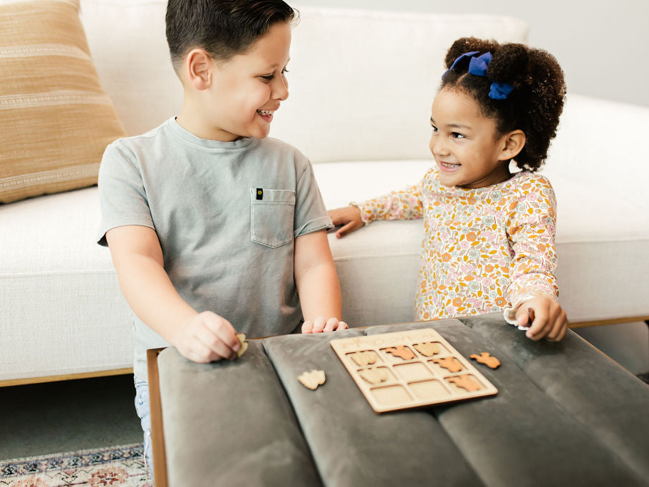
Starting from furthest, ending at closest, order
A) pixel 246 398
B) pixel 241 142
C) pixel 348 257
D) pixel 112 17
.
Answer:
1. pixel 112 17
2. pixel 348 257
3. pixel 241 142
4. pixel 246 398

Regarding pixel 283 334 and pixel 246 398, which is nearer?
pixel 246 398

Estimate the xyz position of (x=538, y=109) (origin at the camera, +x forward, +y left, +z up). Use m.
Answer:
(1.04, -0.38, 0.24)

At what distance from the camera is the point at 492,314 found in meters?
0.86

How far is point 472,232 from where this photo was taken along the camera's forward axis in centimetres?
110

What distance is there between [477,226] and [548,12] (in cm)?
157

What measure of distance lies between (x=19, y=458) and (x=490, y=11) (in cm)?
207

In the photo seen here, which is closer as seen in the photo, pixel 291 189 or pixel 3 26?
pixel 291 189

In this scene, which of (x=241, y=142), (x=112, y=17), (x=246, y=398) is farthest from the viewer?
(x=112, y=17)

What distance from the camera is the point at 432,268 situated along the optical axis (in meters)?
1.15

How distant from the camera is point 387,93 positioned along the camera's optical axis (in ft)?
5.47

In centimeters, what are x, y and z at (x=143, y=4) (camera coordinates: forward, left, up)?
(152, 46, 61)

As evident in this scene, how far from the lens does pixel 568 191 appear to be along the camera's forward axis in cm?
143

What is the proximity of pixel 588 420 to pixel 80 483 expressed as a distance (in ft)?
2.88

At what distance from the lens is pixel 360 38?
165cm

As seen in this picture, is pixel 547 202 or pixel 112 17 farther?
pixel 112 17

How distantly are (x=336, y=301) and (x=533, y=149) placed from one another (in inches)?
18.2

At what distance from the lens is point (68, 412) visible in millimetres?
1278

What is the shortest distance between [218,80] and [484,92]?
465mm

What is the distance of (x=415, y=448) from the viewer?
1.82 feet

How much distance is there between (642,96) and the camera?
2.49 m

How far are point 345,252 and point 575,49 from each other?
5.62 ft

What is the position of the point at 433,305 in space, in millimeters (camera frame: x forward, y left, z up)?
(1127, -210, -119)
